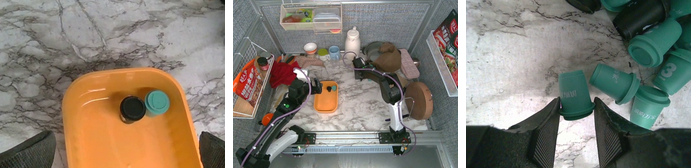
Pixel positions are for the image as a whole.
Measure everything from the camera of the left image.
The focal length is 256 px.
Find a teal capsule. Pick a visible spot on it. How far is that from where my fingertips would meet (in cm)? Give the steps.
Where the fingertips would meet: pixel (118, 136), depth ≈ 15.0 cm
Teal capsule: pixel (158, 103), depth ≈ 35.8 cm
Ahead = object depth − fingertip depth = 35.8 − 15.0 = 20.8 cm
Right of the fingertips ≈ 4.7 cm
Down from the fingertips ≈ -2.1 cm
Straight-line distance = √(ahead² + right² + down²) = √(20.8² + 4.7² + (-2.1)²) = 21.4 cm
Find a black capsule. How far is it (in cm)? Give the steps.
Pixel: (132, 108)
Edge pixels: (128, 96), (136, 120)
Apparent size = √((136 − 128)² + (120 − 96)²) = 25 px
Real size ≈ 3.5 cm
Distance from the camera = focal length × real size ÷ apparent size = 256 × 3.5 ÷ 25 = 35.8 cm
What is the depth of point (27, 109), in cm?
36.7
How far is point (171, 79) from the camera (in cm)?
35.0
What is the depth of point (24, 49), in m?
0.397
